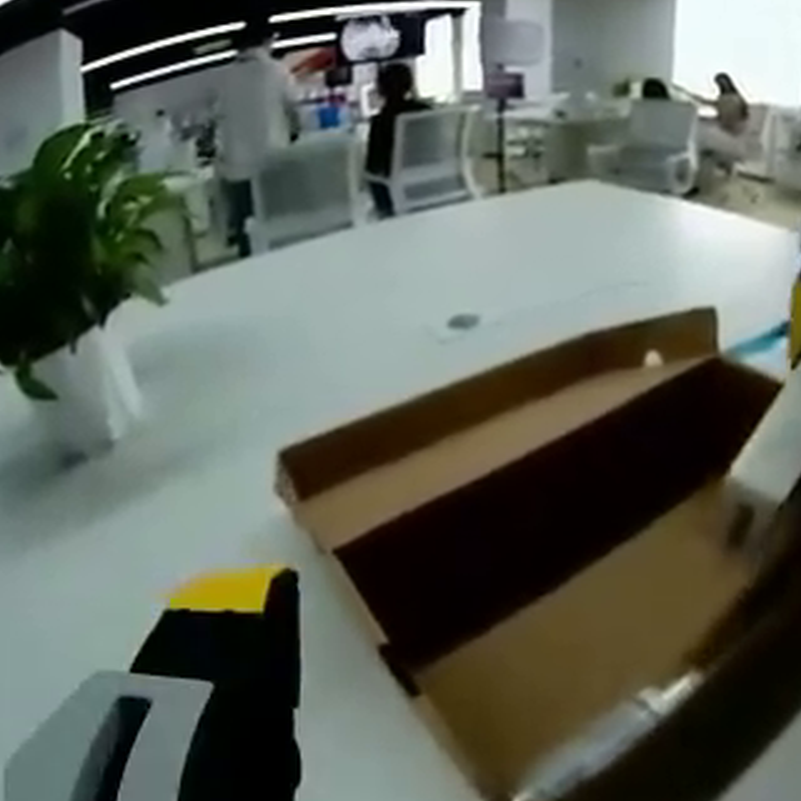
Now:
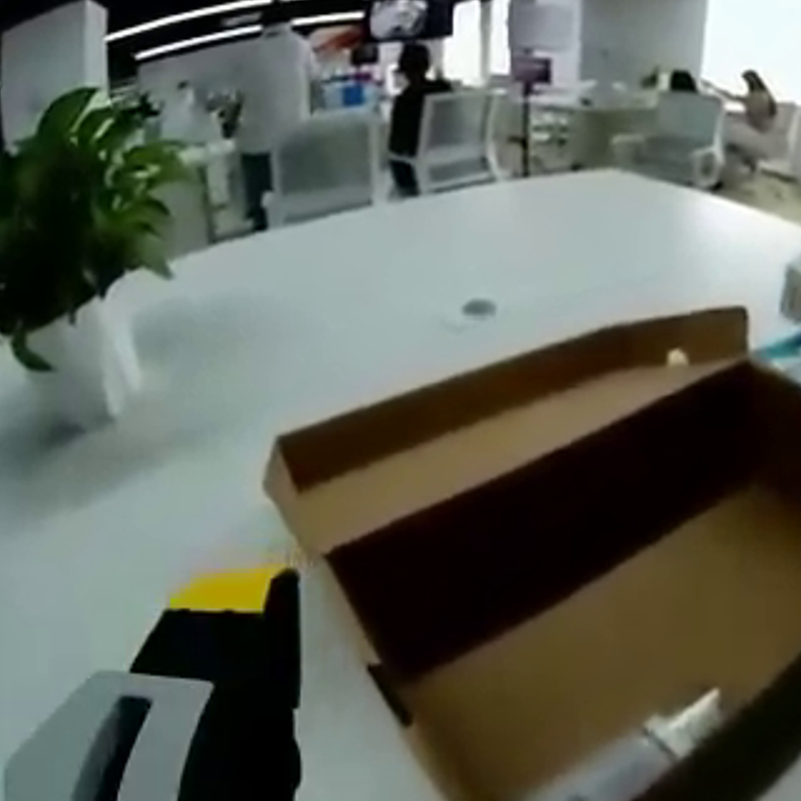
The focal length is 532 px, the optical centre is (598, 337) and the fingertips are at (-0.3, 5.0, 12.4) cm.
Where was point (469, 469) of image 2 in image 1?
[462, 467]
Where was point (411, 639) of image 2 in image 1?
[417, 625]
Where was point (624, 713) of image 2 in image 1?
[619, 685]
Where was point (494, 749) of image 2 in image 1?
[500, 722]
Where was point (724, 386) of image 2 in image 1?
[696, 382]
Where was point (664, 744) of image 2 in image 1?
[655, 711]
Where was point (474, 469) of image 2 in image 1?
[467, 467]
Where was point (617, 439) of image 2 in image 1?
[597, 434]
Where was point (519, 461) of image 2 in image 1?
[508, 457]
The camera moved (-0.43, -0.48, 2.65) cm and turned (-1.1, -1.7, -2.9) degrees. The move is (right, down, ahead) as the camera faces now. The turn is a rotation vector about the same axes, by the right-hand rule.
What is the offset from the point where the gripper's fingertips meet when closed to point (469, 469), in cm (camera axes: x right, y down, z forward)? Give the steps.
Same point in image 1: (462, 467)
Lens distortion: small
Without the rotation = (462, 467) rotated by (1.1, 1.7, 2.9) degrees = (473, 449)
Parallax in y = 449 − 469 = -20 px
Pixels from centre = 449 − 337 = 112 px
Depth = (focal length × move down − pixels from centre × move ahead) ÷ parallax = (532 × (-0.48) − 112 × 2.65) ÷ (-20) = (-255.36 − 296.8) ÷ (-20) = -552.16 ÷ (-20) = 27.6 cm
Right of the camera ≈ -7.0 cm
Down from the camera ≈ 7.1 cm
Offset = (right, down, depth) − fingertips = (-7.0, 7.1, 27.6) − (-0.3, 5.0, 12.4) = (-6.7, 2.1, 15.2) cm
Between the fingers? no
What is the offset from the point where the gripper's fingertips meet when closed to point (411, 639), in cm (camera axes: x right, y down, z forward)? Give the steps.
Same point in image 1: (417, 625)
Lens distortion: too large to triangulate
Depth ≈ 23.7 cm
Right of the camera ≈ -9.9 cm
Down from the camera ≈ 16.0 cm
Offset = (right, down, depth) − fingertips = (-9.9, 16.0, 23.7) − (-0.3, 5.0, 12.4) = (-9.6, 11.0, 11.3) cm
Between the fingers? no
